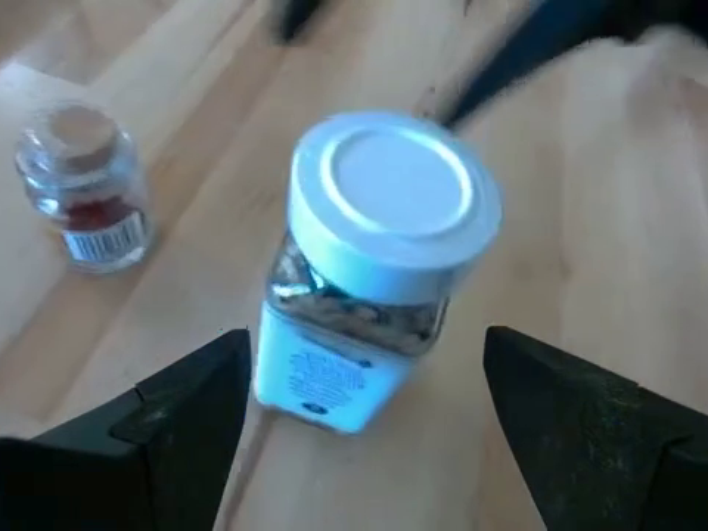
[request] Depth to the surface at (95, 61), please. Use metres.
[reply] 0.26
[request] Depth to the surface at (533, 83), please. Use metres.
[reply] 0.34
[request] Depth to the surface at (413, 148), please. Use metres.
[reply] 0.11
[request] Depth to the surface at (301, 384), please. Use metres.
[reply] 0.14
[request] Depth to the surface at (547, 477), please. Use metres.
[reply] 0.08
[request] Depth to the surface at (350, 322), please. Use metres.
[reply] 0.11
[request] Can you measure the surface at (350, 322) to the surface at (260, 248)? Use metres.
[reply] 0.12
